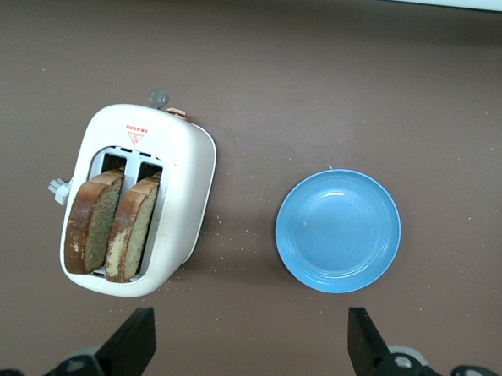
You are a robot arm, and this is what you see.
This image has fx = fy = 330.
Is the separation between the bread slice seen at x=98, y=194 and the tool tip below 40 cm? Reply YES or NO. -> YES
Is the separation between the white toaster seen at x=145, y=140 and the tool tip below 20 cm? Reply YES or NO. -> NO
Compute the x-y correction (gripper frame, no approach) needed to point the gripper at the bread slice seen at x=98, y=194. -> 15.9 cm left, 4.5 cm up
